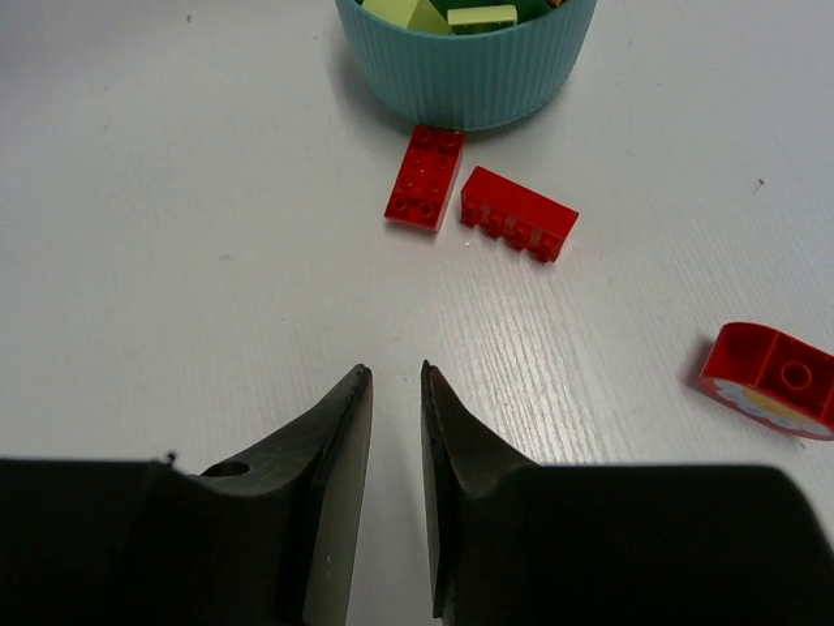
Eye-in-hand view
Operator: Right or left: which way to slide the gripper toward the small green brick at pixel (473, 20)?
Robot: Right
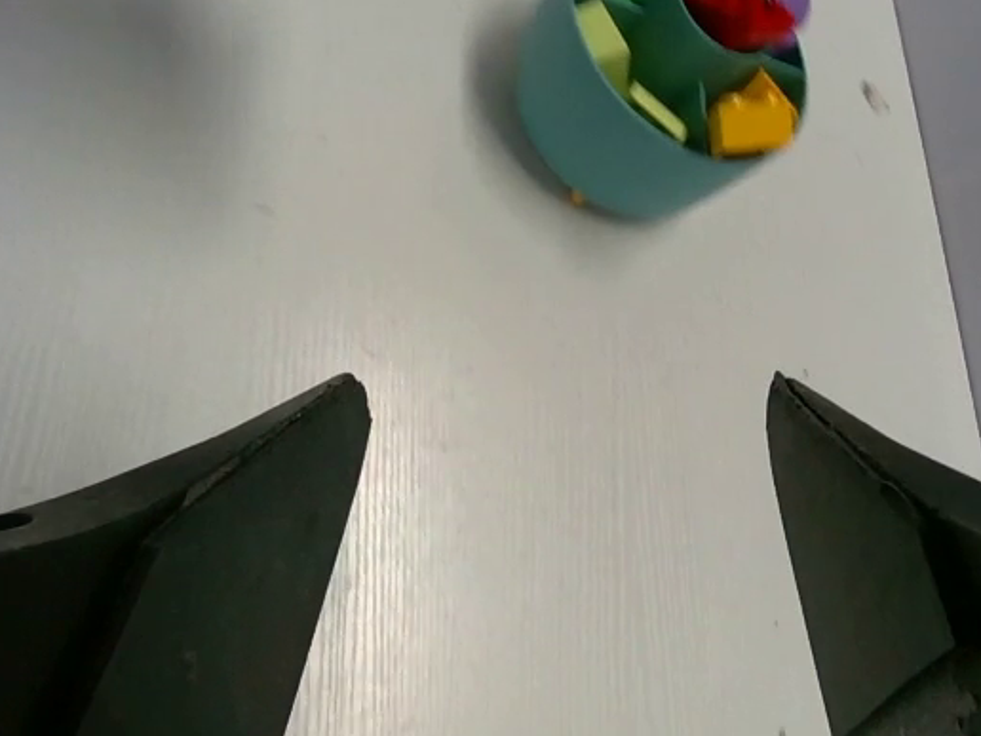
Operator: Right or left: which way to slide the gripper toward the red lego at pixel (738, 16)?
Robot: Right
